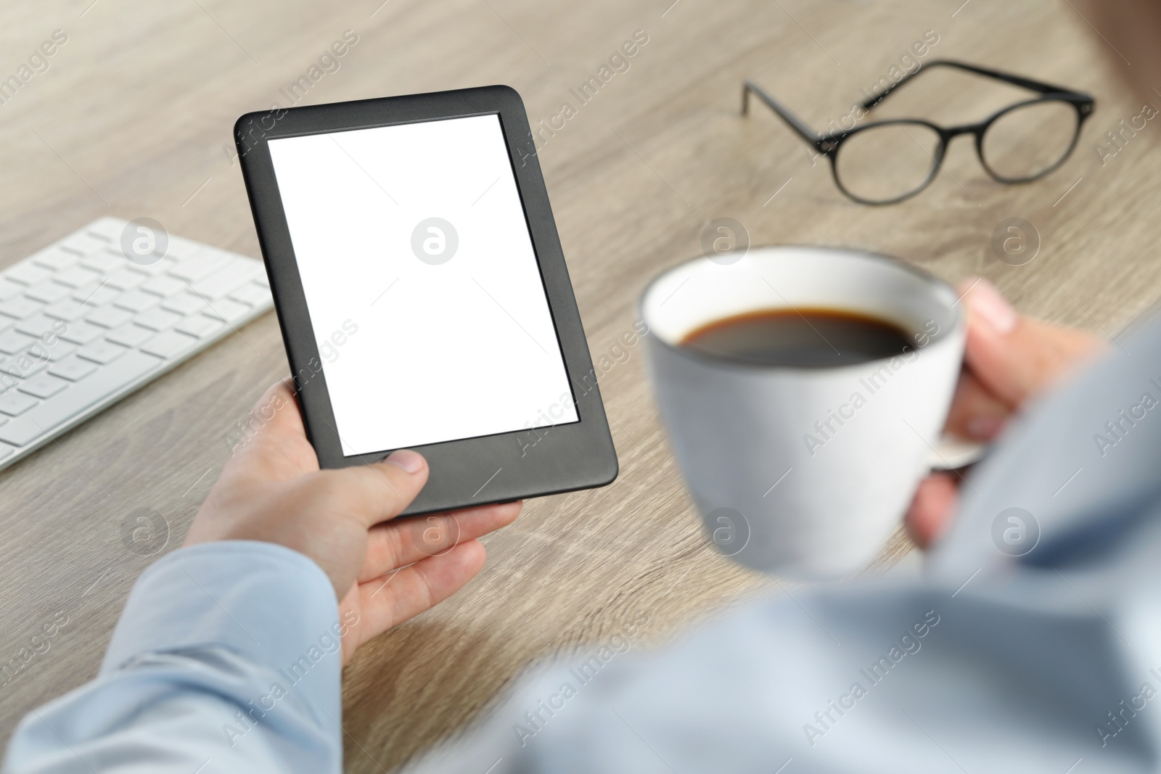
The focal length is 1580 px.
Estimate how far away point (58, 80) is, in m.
0.943
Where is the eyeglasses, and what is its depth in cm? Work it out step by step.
Location: (926, 143)
Edges: (742, 112), (1080, 129)
Apparent span = √((1080 - 742)² + (129 - 112)²) = 338 px
Real span ≈ 18.1 cm
Distance = focal length × real span / apparent span = 1580 × 18.1 / 338 = 84.6 cm
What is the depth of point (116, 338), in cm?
70.3
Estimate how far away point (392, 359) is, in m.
0.585
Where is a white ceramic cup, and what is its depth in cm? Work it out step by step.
Location: (804, 421)
Edges: (794, 247), (813, 577)
Apparent span = √((813 - 794)² + (577 - 247)²) = 331 px
Real span ≈ 9.4 cm
Distance = focal length × real span / apparent span = 1580 × 9.4 / 331 = 44.9 cm
